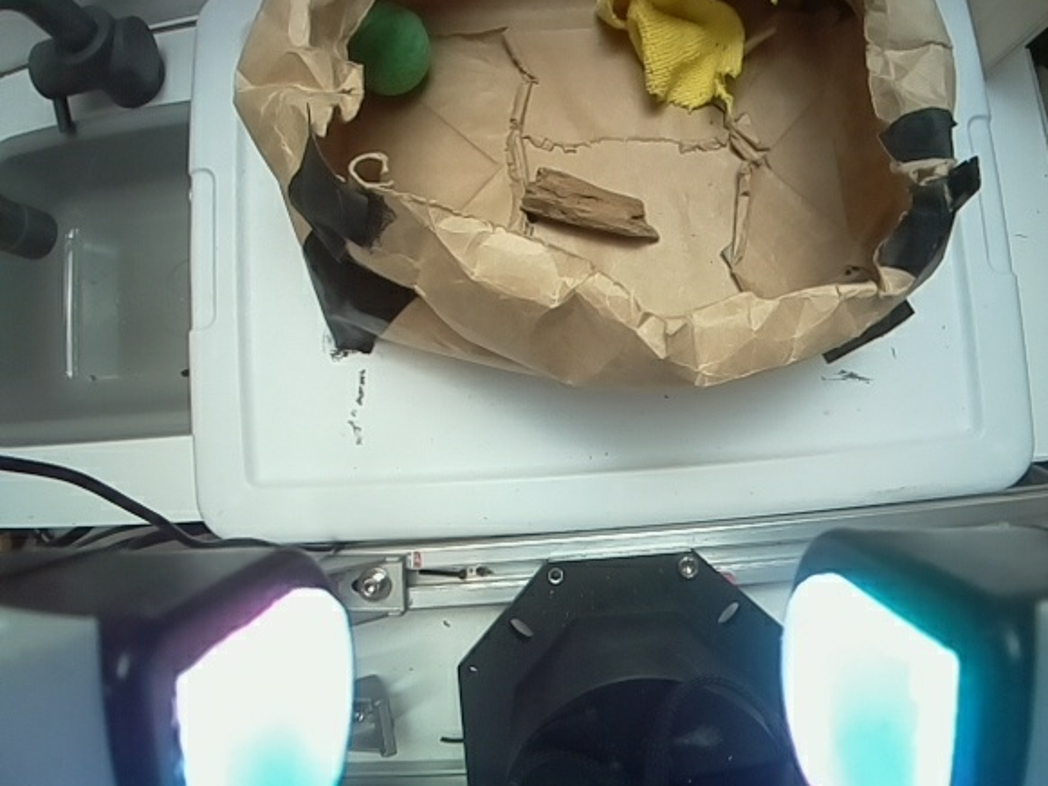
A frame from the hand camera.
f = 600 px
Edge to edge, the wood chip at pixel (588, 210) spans 2.3 centimetres.
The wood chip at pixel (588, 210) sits 28.3 centimetres from the camera.
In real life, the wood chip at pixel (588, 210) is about 6.0 centimetres long.
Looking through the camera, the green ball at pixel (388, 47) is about 26.5 centimetres away.
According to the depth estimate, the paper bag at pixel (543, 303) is 18.0 centimetres from the camera.
